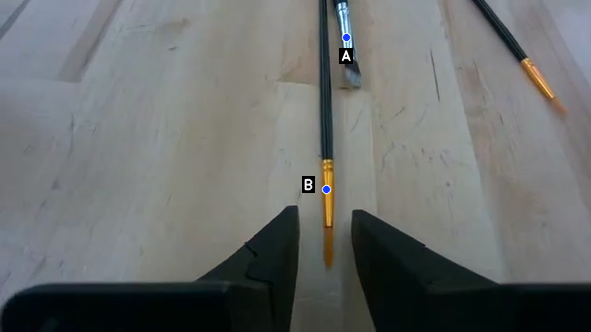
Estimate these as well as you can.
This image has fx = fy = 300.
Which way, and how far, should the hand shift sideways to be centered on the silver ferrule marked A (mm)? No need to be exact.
right 10 mm
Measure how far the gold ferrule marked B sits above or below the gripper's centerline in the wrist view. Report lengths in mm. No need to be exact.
up 16 mm
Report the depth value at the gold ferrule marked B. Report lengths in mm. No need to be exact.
97 mm
